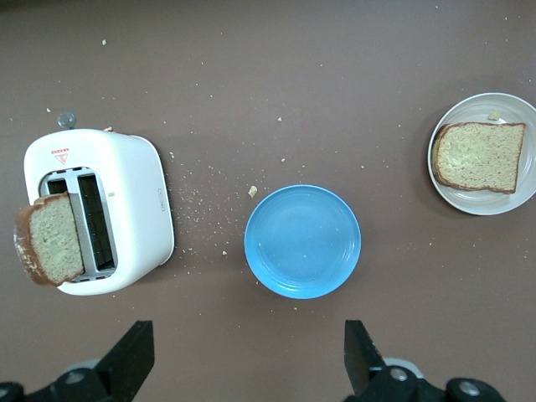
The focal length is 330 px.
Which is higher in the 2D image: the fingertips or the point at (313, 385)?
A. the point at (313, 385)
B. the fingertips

B

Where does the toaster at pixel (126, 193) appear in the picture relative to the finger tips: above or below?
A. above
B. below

A

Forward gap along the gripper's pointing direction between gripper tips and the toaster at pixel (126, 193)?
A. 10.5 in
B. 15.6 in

A

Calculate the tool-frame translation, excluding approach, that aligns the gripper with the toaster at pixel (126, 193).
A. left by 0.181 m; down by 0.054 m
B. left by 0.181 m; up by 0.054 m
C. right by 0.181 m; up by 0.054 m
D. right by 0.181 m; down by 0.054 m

B

